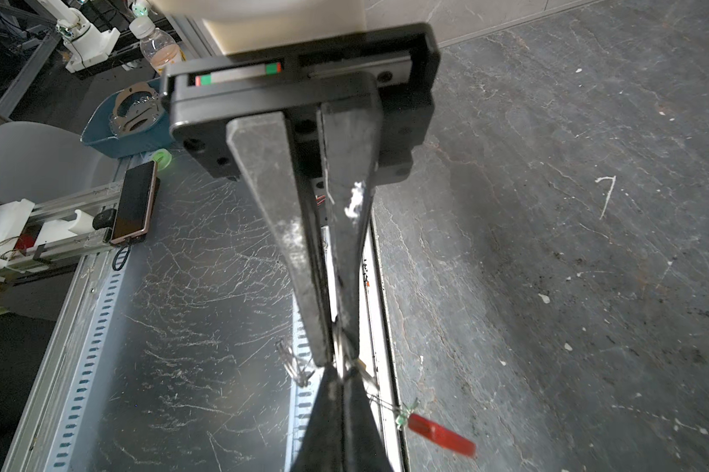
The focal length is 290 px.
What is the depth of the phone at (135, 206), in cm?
59.1
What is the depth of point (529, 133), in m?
0.457
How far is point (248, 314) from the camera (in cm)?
43.8
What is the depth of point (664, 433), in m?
0.278
